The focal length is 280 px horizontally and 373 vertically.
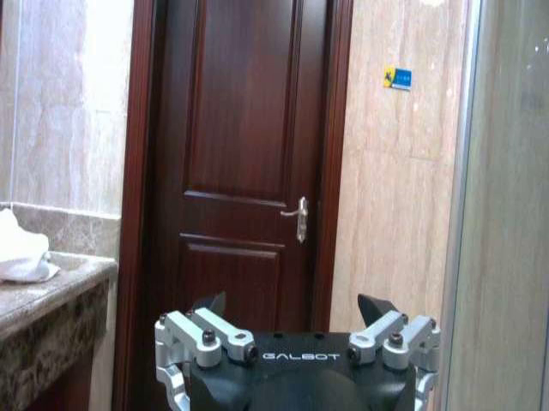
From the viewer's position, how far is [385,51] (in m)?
1.11

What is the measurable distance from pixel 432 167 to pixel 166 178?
1082mm

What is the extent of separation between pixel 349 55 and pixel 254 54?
1.257 feet

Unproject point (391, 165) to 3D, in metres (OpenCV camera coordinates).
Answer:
(0.456, -0.128, 1.126)

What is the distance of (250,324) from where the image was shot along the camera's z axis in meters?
1.16

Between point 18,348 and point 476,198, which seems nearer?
point 18,348

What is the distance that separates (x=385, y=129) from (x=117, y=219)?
1.04m

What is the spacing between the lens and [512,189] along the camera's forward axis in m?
0.96

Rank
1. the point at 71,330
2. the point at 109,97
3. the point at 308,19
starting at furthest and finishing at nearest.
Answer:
the point at 308,19 → the point at 109,97 → the point at 71,330

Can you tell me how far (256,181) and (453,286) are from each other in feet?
2.85

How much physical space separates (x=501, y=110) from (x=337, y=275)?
0.79m

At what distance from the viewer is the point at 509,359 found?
34.95 inches

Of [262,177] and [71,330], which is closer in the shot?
[71,330]

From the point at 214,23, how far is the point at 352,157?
2.264 ft

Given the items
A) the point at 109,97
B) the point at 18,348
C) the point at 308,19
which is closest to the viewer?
the point at 18,348

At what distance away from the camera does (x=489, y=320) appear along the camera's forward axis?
981mm

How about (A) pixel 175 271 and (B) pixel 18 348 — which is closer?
(B) pixel 18 348

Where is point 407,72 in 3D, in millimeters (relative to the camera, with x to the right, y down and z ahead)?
(524, -413, 1129)

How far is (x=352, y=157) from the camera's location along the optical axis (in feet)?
3.62

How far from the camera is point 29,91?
95.0 cm

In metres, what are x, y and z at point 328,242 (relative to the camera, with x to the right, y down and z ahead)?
(0.193, 0.102, 1.077)

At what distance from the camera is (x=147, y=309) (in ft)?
3.59

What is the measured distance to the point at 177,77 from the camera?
110.6cm
